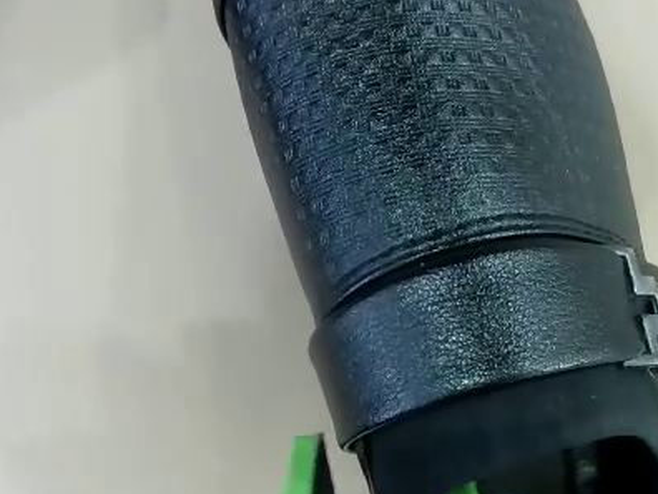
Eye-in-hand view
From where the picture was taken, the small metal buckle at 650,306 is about 10.3 centimeters away.
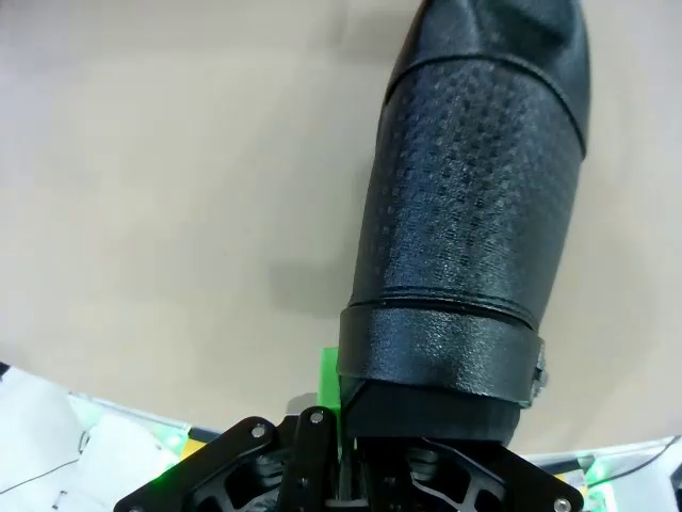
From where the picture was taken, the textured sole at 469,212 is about 10.0 centimeters away.
